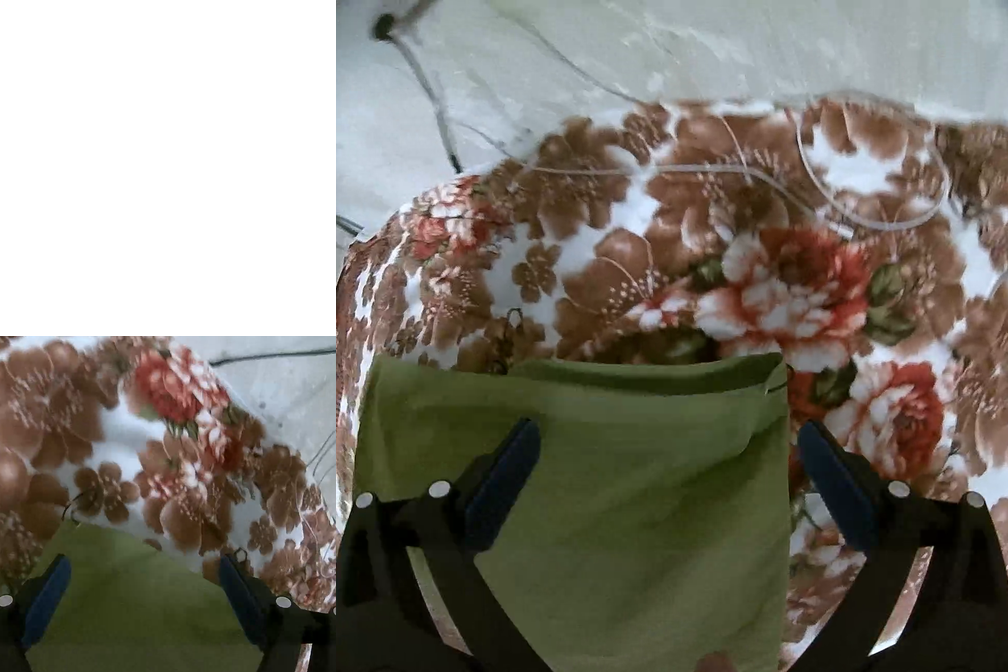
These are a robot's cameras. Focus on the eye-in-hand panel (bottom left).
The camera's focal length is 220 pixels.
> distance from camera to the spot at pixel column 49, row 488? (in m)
0.229
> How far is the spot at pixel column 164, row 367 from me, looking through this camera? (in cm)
33.1
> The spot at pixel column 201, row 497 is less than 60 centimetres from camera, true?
yes
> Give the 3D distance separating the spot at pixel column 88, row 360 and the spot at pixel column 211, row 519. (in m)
0.320
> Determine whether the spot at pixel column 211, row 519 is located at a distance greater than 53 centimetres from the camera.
no
